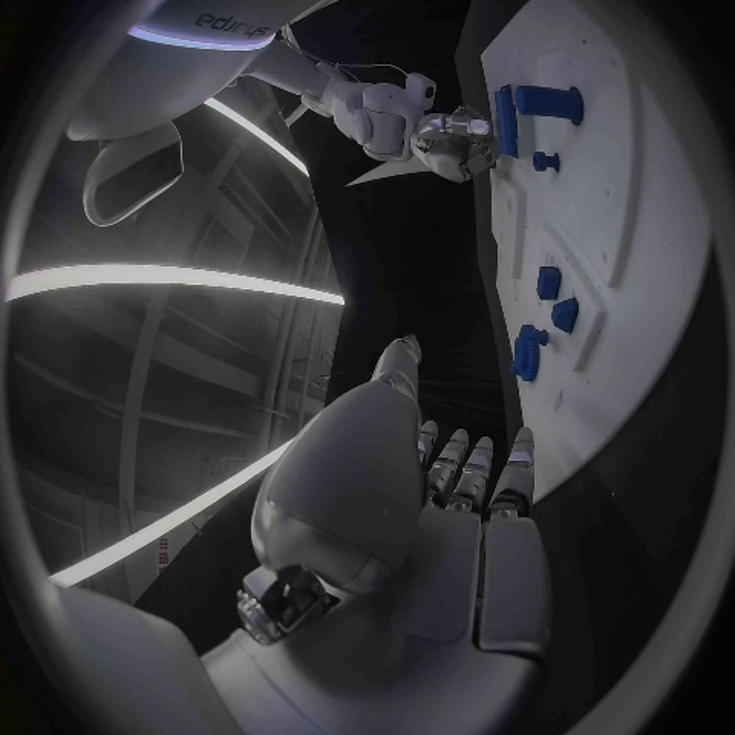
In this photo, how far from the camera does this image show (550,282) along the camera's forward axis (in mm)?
112
